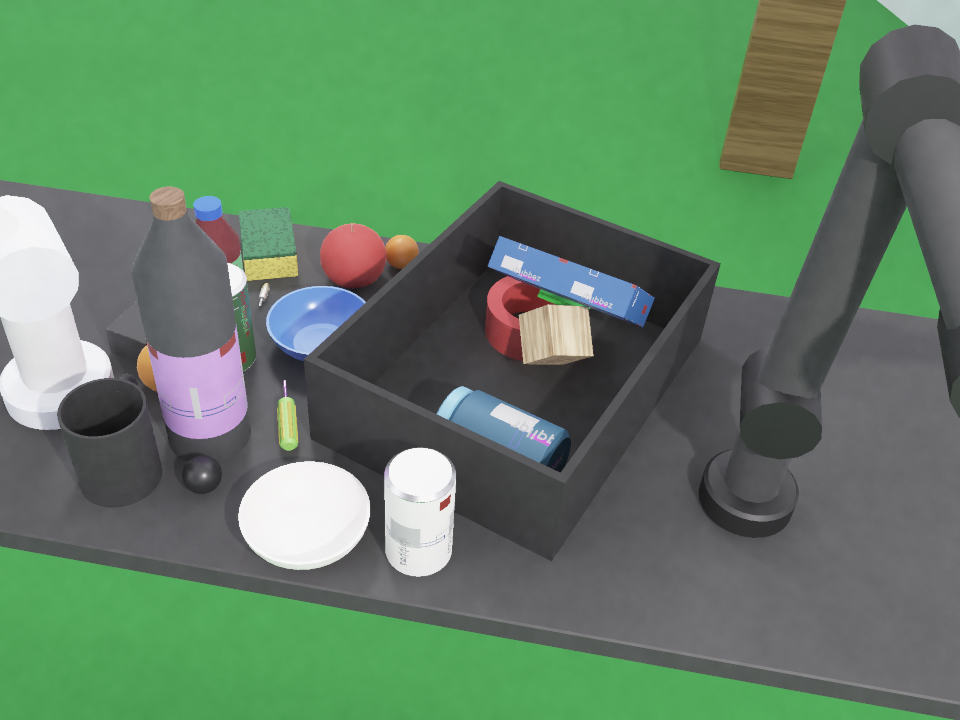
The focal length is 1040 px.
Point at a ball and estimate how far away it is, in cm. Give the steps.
Position in the image: (202, 474)
Endpoints: (182, 474), (221, 474)
Apparent size = 221 − 182 = 39 px
True size ≈ 3.8 cm
Depth = focal length × true size / apparent size = 1040 × 3.8 / 39 = 101.3 cm
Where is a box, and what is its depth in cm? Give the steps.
Position in the image: (571, 281)
Endpoints: (493, 251), (649, 310)
Apparent size = √((649 − 493)² + (310 − 251)²) = 167 px
True size ≈ 18.4 cm
Depth = focal length × true size / apparent size = 1040 × 18.4 / 167 = 114.6 cm
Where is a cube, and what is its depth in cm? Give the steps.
Position in the image: (555, 334)
Endpoints: (521, 337), (590, 330)
Apparent size = √((590 − 521)² + (337 − 330)²) = 69 px
True size ≈ 7.8 cm
Depth = focal length × true size / apparent size = 1040 × 7.8 / 69 = 117.6 cm
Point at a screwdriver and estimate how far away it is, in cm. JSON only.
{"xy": [287, 422], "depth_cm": 112.9}
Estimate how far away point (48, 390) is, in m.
1.12
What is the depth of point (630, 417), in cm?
110.1
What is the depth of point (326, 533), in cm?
104.2
